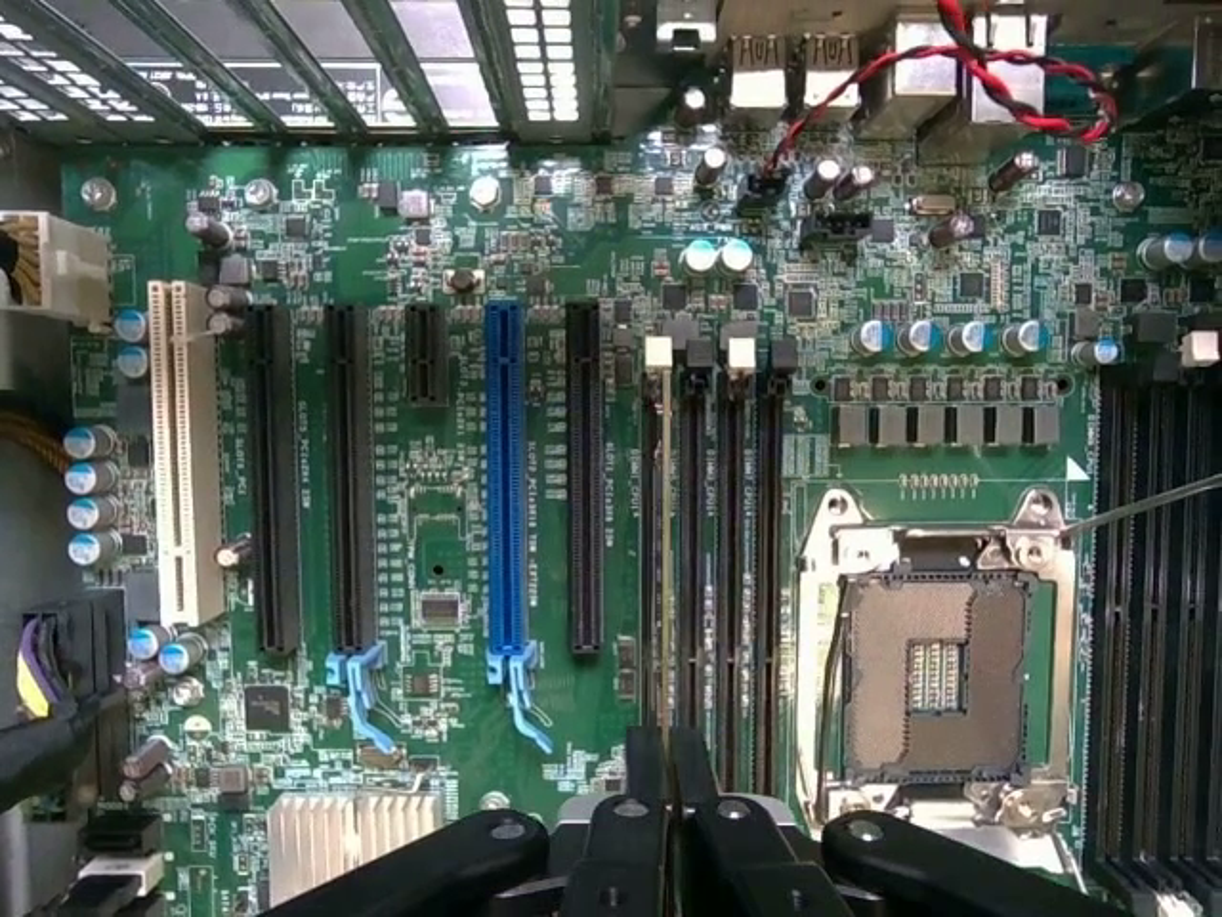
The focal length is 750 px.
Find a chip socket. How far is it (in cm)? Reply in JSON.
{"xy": [936, 640], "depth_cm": 20.4}
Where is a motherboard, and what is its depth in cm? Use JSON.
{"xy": [516, 453], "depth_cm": 19.3}
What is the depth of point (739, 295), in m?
0.200
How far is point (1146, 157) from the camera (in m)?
0.200
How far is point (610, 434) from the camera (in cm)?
20.1
